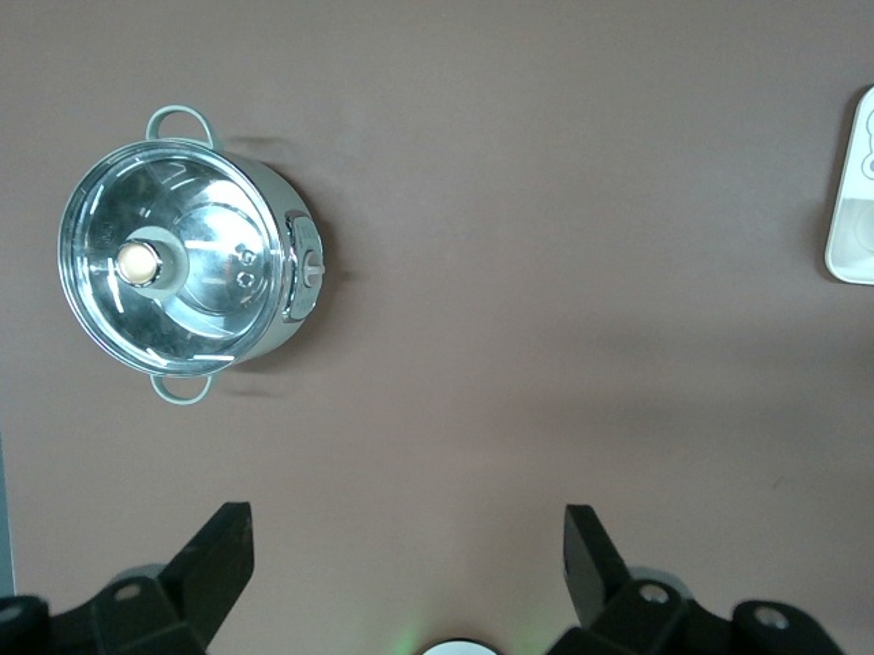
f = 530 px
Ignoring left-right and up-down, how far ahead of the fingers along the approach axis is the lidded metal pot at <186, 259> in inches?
13.9 in.

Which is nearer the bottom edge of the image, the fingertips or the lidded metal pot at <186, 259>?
The fingertips.

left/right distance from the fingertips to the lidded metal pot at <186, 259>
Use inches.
9.3 in to the left.

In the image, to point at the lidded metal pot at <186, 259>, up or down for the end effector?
Up.

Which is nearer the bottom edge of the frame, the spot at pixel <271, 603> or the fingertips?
The spot at pixel <271, 603>.

